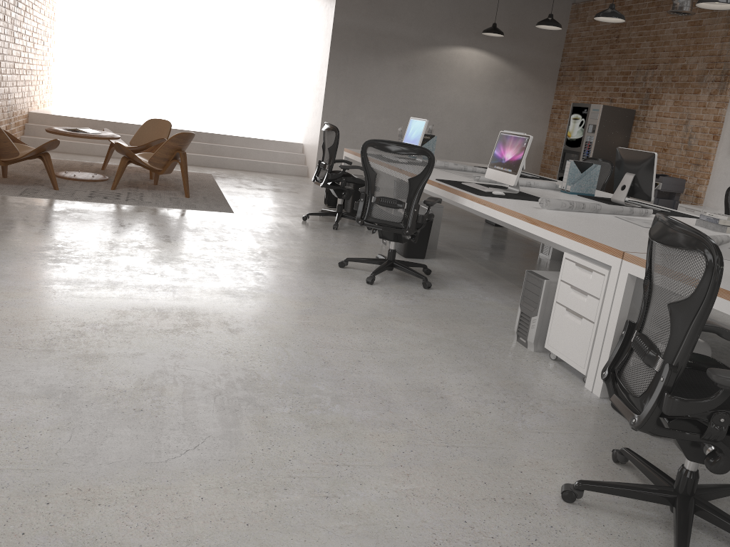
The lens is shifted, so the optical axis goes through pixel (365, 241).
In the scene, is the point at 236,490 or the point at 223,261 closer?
the point at 236,490

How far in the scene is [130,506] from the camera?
196cm

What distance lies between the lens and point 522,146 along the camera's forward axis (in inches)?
198

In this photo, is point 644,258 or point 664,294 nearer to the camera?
point 664,294

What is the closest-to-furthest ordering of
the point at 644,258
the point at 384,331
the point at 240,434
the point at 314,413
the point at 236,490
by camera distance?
1. the point at 236,490
2. the point at 240,434
3. the point at 314,413
4. the point at 644,258
5. the point at 384,331

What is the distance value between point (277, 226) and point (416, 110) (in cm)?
511

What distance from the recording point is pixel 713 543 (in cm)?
218

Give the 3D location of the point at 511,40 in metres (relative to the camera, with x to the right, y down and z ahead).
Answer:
(2.54, -3.49, 10.95)

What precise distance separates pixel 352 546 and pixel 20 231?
4115 millimetres

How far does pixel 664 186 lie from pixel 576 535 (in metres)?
7.33

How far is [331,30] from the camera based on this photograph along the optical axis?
9992 mm

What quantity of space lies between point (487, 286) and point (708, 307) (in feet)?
11.0

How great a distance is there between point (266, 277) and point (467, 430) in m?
2.26

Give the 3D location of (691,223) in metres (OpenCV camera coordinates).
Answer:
(2.50, -0.13, 4.84)

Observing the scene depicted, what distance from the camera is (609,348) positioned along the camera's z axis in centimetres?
322

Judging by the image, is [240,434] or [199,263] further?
[199,263]

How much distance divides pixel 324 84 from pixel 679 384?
8.67 metres

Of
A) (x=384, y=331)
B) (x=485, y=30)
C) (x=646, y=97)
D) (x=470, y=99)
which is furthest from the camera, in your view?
(x=470, y=99)

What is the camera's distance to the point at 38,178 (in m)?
7.21

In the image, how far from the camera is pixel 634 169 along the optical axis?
5478mm

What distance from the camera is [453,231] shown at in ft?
24.9

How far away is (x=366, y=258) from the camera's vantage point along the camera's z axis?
5.13 meters

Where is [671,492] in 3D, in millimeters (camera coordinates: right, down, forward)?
(1081, 885, 2225)
